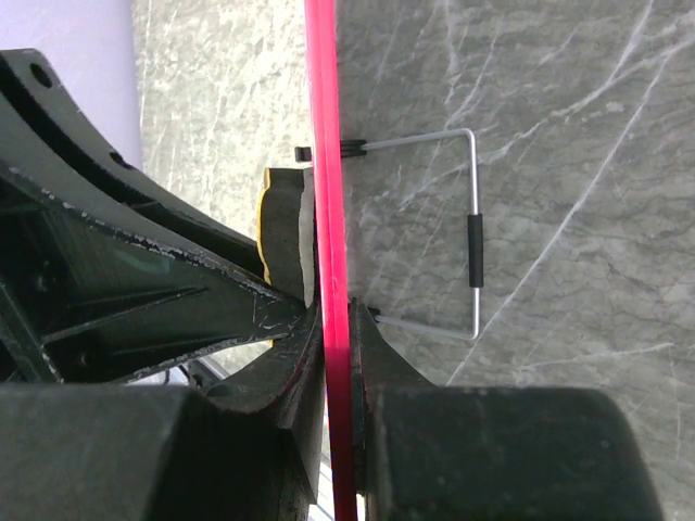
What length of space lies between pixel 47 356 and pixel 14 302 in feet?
0.062

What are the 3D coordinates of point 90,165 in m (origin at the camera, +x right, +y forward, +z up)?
(-0.083, 0.132, 0.029)

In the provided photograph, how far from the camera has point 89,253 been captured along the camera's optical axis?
0.122 m

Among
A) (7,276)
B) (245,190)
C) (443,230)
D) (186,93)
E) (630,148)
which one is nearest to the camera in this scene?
(7,276)

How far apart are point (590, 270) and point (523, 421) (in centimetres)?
25.7

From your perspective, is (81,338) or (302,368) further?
(81,338)

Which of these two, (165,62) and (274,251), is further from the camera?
(165,62)

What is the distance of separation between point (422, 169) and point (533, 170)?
86 millimetres

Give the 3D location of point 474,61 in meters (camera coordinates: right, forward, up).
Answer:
(0.079, 0.284, 0.132)

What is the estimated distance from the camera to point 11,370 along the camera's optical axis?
0.124 m

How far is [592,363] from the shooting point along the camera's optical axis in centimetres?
26.3

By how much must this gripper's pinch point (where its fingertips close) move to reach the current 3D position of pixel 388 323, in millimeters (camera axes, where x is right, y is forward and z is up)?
(34, 232, -40)

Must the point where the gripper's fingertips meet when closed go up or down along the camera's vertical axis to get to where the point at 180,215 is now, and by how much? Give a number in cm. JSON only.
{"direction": "up", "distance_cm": 3.3}

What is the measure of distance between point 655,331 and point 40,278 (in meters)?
0.285

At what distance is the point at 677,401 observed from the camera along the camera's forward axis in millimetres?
235

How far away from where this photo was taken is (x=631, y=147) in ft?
0.754

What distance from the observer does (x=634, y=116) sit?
0.742 feet

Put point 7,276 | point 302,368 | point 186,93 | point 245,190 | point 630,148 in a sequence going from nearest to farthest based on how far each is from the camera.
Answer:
point 302,368 → point 7,276 → point 630,148 → point 245,190 → point 186,93

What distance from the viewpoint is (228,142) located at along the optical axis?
0.517 metres

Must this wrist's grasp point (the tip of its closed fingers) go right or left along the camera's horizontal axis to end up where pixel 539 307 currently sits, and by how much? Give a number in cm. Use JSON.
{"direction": "right", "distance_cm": 12.6}

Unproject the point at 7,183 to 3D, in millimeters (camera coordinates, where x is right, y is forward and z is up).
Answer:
(-90, 108, 19)

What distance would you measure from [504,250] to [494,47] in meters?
0.132

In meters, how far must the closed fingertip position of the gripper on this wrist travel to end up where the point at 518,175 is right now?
0.183

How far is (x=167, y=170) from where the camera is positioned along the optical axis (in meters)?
0.657

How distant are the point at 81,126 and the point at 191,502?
143 mm

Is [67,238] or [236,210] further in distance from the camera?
[236,210]

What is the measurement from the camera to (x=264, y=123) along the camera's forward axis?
45.9 centimetres
